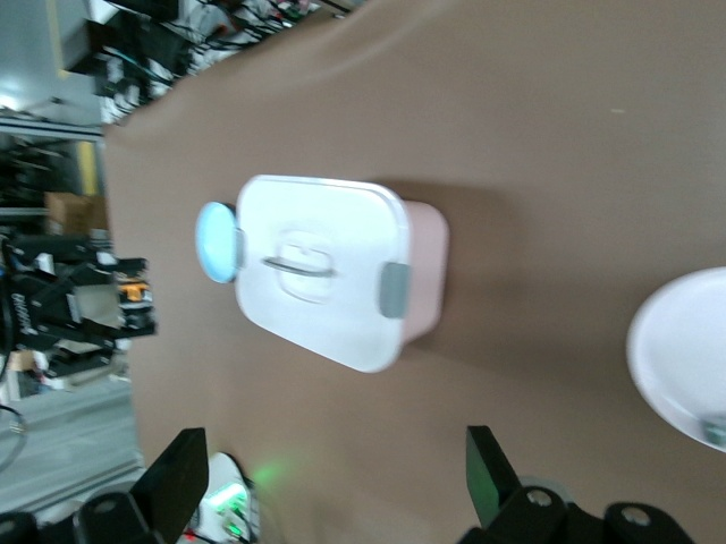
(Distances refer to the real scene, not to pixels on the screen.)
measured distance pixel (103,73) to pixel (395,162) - 1.09 m
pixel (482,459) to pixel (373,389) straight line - 0.65 m
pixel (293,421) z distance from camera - 0.93 m
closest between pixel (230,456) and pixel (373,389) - pixel (373,389)
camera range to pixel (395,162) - 0.67 m
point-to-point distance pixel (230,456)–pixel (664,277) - 1.05 m
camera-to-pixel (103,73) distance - 1.27 m
